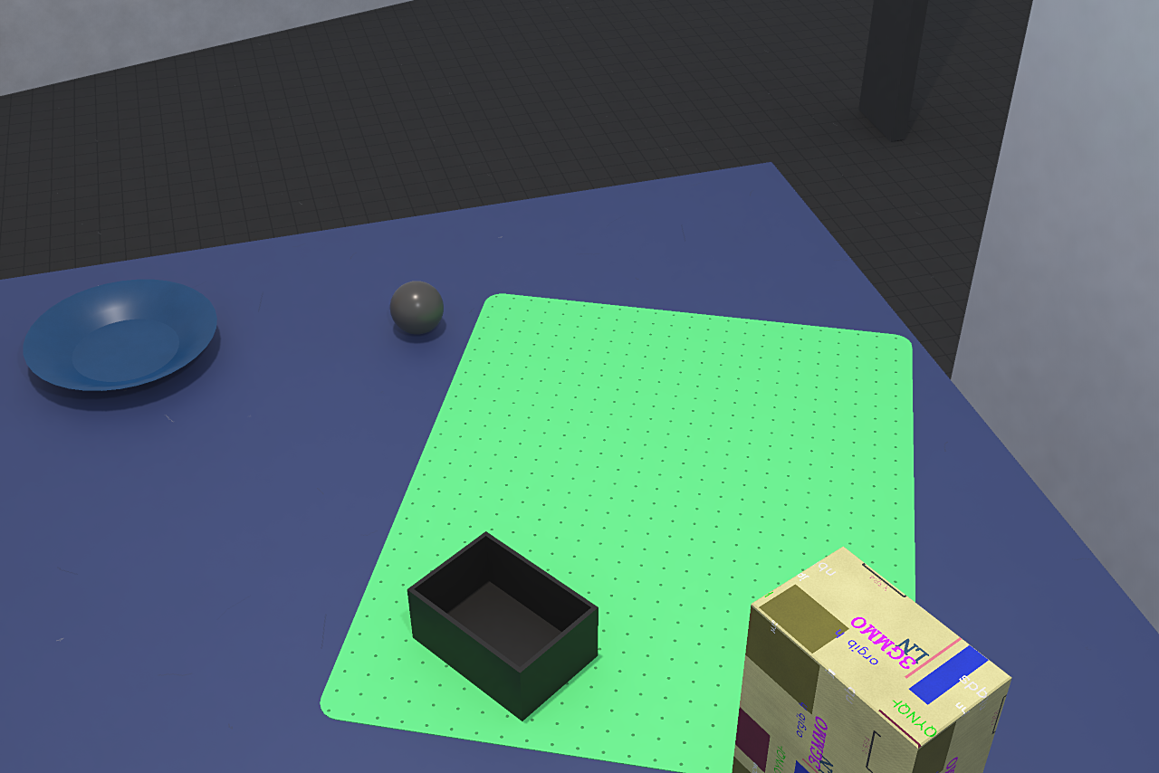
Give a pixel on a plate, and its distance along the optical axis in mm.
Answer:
(119, 335), 1079 mm

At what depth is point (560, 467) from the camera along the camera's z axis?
3.148ft

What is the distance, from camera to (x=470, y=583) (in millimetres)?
855

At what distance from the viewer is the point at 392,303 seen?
106.6cm

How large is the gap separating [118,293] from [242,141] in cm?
166.1

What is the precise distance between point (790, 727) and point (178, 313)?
65.1cm

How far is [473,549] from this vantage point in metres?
0.841

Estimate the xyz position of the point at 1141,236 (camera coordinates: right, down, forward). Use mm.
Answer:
(499, -133, 1198)

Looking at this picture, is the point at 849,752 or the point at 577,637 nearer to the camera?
the point at 849,752

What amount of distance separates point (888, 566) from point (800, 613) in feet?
0.888

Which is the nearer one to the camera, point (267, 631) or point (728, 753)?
point (728, 753)

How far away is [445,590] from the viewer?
2.744ft

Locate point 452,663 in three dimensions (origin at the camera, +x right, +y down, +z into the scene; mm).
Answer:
(-77, 168, 816)

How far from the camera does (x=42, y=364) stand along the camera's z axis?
1029 millimetres

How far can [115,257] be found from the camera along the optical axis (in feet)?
7.736

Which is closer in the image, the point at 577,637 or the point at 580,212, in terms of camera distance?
the point at 577,637

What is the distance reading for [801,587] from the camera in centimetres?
64.5

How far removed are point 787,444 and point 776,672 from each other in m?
0.352

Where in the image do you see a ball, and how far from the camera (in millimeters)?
[416, 307], 1056 millimeters
